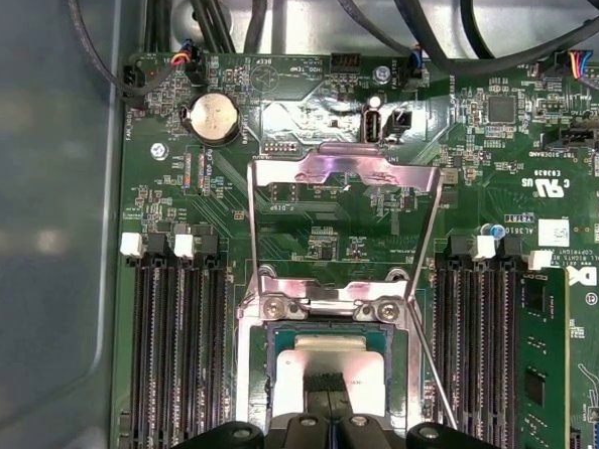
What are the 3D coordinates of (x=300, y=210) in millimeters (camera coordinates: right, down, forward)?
(0, -6, 170)

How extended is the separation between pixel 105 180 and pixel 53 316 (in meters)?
0.058

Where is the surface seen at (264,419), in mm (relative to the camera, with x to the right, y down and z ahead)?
(-14, 79, 160)

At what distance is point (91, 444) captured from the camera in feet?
0.513

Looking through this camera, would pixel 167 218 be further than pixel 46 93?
Yes

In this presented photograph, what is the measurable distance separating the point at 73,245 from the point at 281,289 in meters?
0.079

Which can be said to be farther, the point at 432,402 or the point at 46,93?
the point at 432,402

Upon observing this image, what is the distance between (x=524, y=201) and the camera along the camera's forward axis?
0.169 metres

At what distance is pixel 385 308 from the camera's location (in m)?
0.163

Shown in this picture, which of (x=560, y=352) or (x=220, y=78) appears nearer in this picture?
(x=560, y=352)

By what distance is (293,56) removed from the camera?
0.174m

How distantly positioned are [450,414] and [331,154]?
0.119 metres

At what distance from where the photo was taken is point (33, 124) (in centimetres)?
12.0

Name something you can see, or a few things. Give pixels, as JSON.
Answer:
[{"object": "thin silvery cpu cover", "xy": [345, 168]}]

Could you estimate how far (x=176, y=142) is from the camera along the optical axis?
17.2cm

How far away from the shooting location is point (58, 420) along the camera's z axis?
5.31 inches

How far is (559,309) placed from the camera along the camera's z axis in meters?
0.137

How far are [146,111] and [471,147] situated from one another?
0.141m
